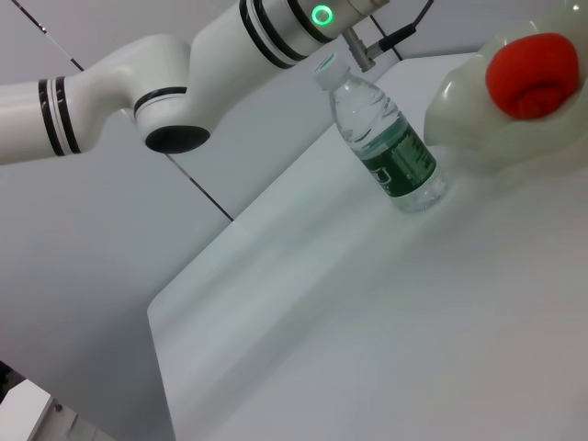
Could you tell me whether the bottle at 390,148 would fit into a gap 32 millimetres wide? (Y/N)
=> N
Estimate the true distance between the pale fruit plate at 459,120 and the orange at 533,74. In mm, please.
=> 87 millimetres
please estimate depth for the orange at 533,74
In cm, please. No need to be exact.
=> 53 centimetres
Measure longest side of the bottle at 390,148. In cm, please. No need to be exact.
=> 18 centimetres
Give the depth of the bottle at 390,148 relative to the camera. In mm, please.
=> 535 millimetres
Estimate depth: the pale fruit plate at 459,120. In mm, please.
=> 597 millimetres
